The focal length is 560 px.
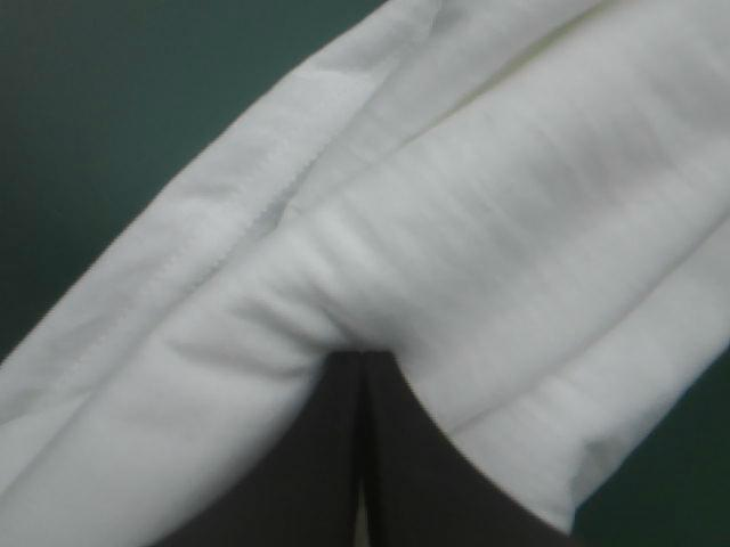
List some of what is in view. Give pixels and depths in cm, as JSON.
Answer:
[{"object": "point", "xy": [376, 274], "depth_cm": 11.0}]

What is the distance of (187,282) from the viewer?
0.113 metres

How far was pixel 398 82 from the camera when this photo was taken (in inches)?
4.70

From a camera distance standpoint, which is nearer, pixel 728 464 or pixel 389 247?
pixel 389 247

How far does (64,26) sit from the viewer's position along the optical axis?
4.28 inches

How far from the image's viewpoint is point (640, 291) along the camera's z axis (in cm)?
12.3

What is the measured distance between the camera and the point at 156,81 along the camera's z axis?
11.3 cm

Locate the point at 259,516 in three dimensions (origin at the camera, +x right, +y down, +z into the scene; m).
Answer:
(-0.011, 0.030, 0.064)

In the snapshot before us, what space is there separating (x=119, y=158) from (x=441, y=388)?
0.079 meters

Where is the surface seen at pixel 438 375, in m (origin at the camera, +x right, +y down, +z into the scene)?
(0.016, 0.027, 0.117)

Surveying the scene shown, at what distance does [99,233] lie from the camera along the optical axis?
110mm

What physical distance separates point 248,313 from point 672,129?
0.317ft

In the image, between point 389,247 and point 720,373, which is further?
point 720,373

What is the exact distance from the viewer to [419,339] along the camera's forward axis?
11.5cm

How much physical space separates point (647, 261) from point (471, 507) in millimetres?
79

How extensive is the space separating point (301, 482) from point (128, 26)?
0.091 m

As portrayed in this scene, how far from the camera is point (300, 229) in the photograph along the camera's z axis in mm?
112
